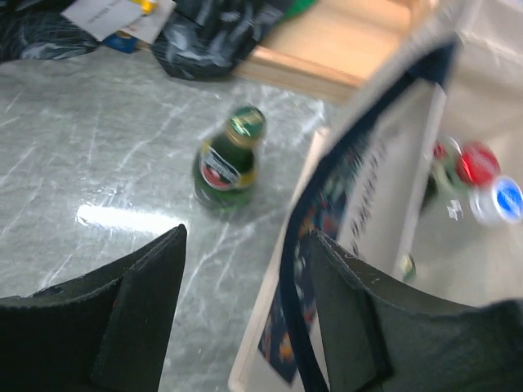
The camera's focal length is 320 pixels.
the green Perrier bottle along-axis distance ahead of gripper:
4.3 inches.
